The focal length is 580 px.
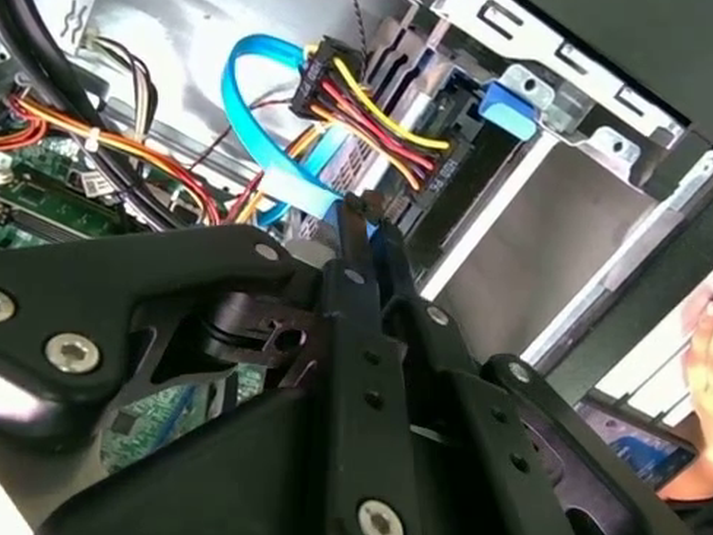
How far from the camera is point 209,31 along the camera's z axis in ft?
0.972

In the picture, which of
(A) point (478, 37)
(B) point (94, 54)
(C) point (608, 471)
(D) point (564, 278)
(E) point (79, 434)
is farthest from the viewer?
(B) point (94, 54)

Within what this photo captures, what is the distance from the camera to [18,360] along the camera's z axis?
0.063m

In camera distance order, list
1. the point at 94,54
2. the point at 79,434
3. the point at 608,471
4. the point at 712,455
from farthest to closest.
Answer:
the point at 712,455, the point at 94,54, the point at 608,471, the point at 79,434

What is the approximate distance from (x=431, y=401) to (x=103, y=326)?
0.193ft

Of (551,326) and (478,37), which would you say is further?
(551,326)

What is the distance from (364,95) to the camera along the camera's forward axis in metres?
0.168

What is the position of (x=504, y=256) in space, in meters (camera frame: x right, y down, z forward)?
(0.073, -0.005, 0.290)

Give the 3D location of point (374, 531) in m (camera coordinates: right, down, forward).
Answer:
(0.002, 0.029, 0.063)

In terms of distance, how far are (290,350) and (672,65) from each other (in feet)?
0.408

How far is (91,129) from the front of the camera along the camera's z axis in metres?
0.216

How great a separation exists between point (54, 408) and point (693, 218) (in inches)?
7.10

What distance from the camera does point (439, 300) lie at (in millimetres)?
333

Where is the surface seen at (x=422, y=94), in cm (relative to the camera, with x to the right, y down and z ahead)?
(2.0, -5.3, 17.9)

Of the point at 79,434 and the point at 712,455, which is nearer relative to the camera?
the point at 79,434

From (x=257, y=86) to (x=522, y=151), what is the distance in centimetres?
17.6

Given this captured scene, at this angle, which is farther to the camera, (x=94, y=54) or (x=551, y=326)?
(x=94, y=54)

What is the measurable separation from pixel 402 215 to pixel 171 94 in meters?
0.183

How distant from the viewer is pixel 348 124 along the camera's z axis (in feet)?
0.576

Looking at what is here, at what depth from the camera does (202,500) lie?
0.213 feet

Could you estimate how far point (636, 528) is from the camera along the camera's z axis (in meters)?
0.092

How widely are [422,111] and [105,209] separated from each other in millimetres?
201

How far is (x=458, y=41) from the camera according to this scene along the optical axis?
0.622 feet
